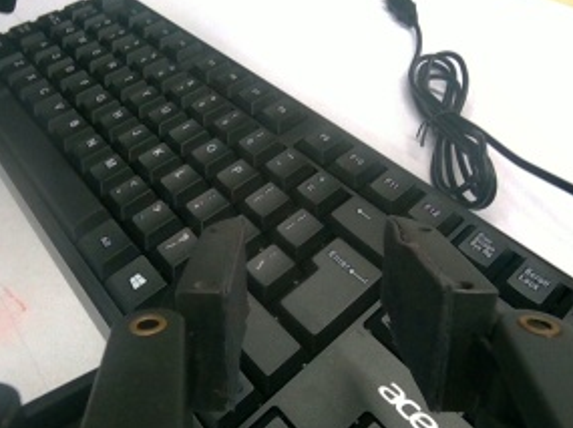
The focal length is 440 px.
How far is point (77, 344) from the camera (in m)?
0.16
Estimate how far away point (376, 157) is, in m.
0.19
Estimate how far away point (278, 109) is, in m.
0.20
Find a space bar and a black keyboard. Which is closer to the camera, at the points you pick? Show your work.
Space bar: pixel (81, 214), depth ≈ 17.4 cm
Black keyboard: pixel (147, 143), depth ≈ 19.8 cm
Depths: 17.4 < 19.8
Closer to the camera: space bar
